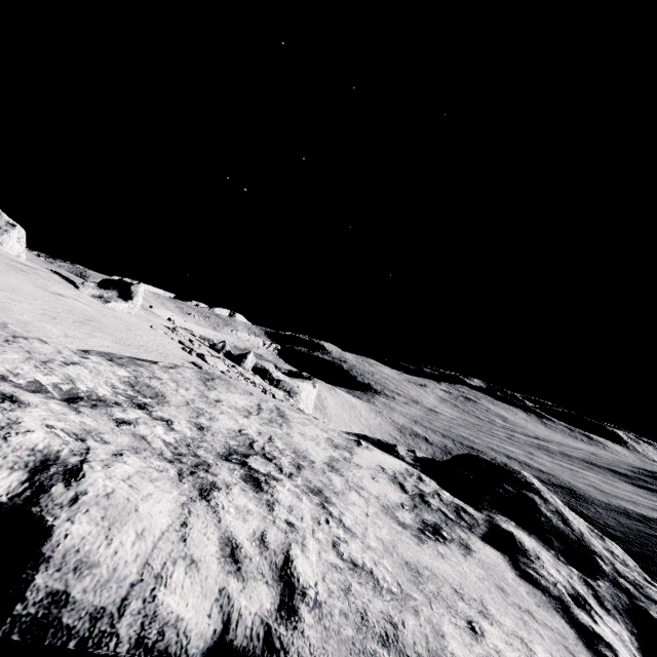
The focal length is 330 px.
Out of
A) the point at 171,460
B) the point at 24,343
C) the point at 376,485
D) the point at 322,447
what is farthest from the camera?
the point at 322,447

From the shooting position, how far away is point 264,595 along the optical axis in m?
3.73

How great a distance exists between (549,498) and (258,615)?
1311 cm

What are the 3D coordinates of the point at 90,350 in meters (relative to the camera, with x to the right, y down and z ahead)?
(-7.29, 0.68, 10.08)

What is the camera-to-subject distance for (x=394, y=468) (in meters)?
11.1

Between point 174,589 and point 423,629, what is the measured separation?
3.57 meters

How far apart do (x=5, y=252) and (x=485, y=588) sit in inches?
1030

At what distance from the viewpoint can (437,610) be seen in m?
5.21

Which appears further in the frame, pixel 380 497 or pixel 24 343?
pixel 380 497

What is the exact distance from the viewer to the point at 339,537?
18.4 ft

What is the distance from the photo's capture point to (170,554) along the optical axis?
3354 millimetres

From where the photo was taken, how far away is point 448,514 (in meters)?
9.26

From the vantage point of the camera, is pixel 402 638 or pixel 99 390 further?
pixel 99 390

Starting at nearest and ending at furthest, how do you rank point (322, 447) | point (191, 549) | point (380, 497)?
1. point (191, 549)
2. point (380, 497)
3. point (322, 447)

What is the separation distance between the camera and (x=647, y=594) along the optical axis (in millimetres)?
9328

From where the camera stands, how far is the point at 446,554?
7223mm

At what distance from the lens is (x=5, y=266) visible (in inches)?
574

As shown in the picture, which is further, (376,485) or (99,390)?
(376,485)

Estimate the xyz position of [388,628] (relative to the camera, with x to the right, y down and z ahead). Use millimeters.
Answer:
(783, 3917, 4285)

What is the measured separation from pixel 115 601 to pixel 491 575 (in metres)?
7.66

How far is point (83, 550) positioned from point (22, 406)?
209 cm

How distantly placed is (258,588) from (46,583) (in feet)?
6.67

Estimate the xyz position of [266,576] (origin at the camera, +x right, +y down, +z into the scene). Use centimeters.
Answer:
(-75, 298, 395)
